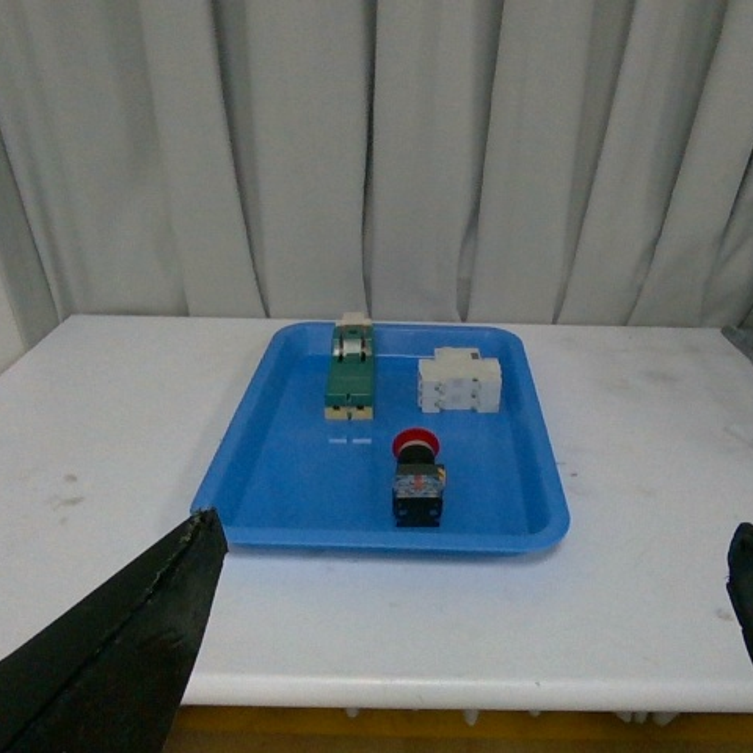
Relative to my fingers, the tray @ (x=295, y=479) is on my left.
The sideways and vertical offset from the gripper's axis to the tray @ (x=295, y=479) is 10 cm left and 25 cm down.
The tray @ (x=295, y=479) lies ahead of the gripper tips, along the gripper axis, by 33 cm.
